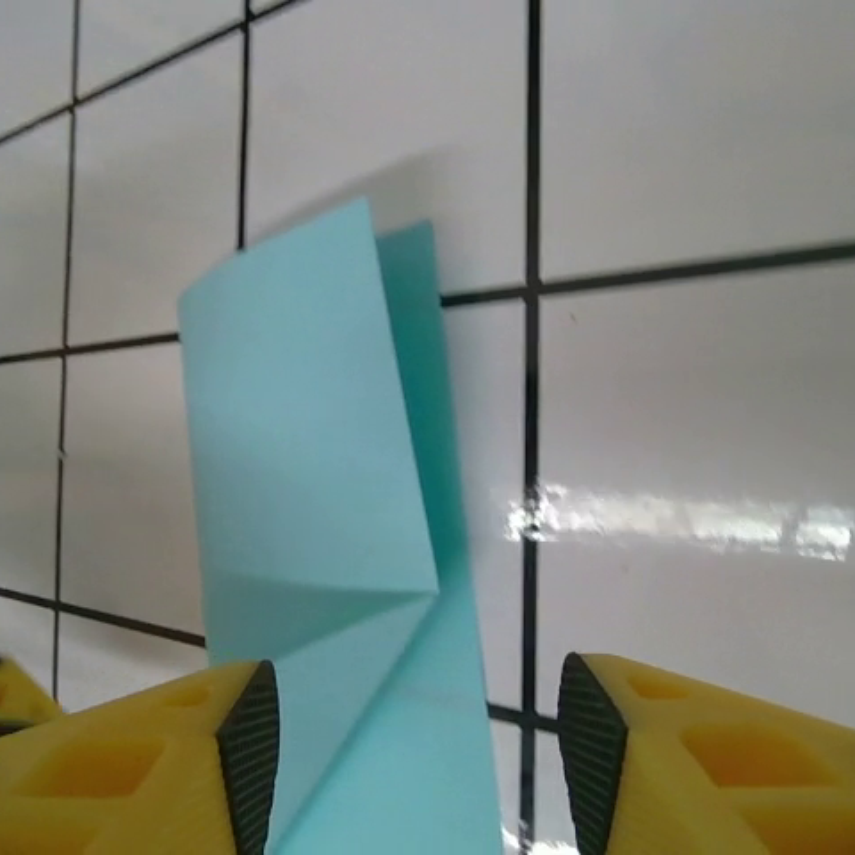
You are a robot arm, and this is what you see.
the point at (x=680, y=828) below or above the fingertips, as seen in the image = below
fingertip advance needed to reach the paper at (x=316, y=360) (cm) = 11.7
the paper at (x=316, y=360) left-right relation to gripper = left
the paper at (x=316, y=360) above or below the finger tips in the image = above
